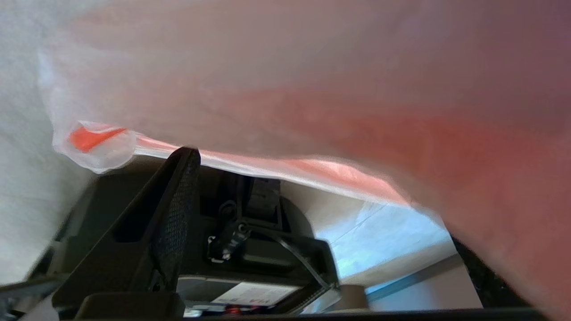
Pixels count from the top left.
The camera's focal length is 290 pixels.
Prompt: Can you tell me whether the point at (39, 114) or the point at (62, 185) is closer to the camera?
Response: the point at (39, 114)

Prompt: Is the point at (37, 200) less than 400 millimeters from the camera? (yes/no)
Response: no

Prompt: Which of the point at (19, 95) and the point at (94, 43) is at the greater distance from the camera?
Response: the point at (19, 95)

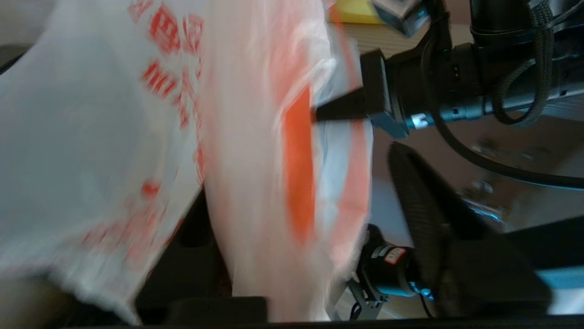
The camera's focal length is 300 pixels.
Prompt: Is the point at (469, 135) less than 2000 millimeters from the camera? (yes/no)
Response: yes

